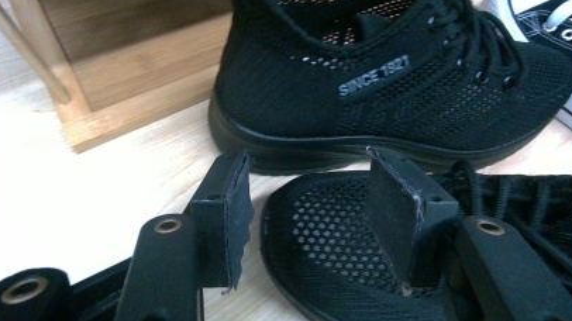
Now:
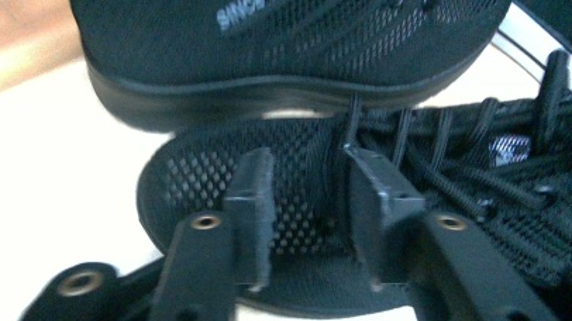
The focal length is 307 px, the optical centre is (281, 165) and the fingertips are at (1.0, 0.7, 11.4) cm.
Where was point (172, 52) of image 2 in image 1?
[295, 112]
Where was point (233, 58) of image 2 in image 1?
[343, 119]
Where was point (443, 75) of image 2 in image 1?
[512, 143]
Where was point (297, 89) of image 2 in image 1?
[386, 148]
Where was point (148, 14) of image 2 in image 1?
[285, 83]
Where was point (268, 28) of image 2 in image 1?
[376, 99]
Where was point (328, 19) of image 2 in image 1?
[426, 92]
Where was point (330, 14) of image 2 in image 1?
[428, 89]
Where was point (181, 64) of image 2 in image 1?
[299, 121]
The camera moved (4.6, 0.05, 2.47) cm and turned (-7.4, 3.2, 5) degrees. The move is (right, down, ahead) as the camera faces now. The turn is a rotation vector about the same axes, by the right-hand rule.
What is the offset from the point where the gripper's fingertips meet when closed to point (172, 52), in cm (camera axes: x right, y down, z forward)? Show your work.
Match in image 1: (295, 112)
Lens distortion: small
Corrected for the turn = (295, 112) rotated by (7.4, -3.2, -5) degrees = (271, 70)
Disparity in x = 271 - 172 = 99 px
Pixels from centre = 271 - 281 = -10 px
Depth = (focal length * move right - pixels from centre * move ahead) / disparity = (307 * 4.6 - (-10) * 2.47) / 99 = (1412.2 - (-24.7)) / 99 = 1436.9 / 99 = 14.5 cm
Right of the camera = (x - centre x) * depth / focal length = (172 - 281) * 14.5 / 307 = -5.1 cm
Down from the camera = (y - centre y) * depth / focal length = (52 - 165) * 14.5 / 307 = -5.3 cm
From the fingertips = (right, down, depth) - fingertips = (-5.1, -5.3, 14.5) - (1.0, 0.7, 11.4) = (-6.1, -6.0, 3.1) cm
If I closed now, would that point be between the fingertips? no
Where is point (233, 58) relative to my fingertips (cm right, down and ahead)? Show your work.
Match in image 1: (343, 119)
Lens distortion: small
Corrected for the turn = (343, 119) rotated by (7.4, -3.2, -5) degrees = (321, 73)
Disparity in x = 321 - 233 = 88 px
Pixels from centre = 321 - 281 = 40 px
Depth = (focal length * move right - pixels from centre * move ahead) / disparity = (307 * 4.6 - 40 * 2.47) / 88 = (1412.2 - 98.8) / 88 = 1313.4 / 88 = 14.9 cm
Right of the camera = (x - centre x) * depth / focal length = (233 - 281) * 14.9 / 307 = -2.3 cm
Down from the camera = (y - centre y) * depth / focal length = (58 - 165) * 14.9 / 307 = -5.2 cm
From the fingertips = (right, down, depth) - fingertips = (-2.3, -5.2, 14.9) - (1.0, 0.7, 11.4) = (-3.3, -5.9, 3.5) cm
If I closed now, would that point be between the fingertips? no
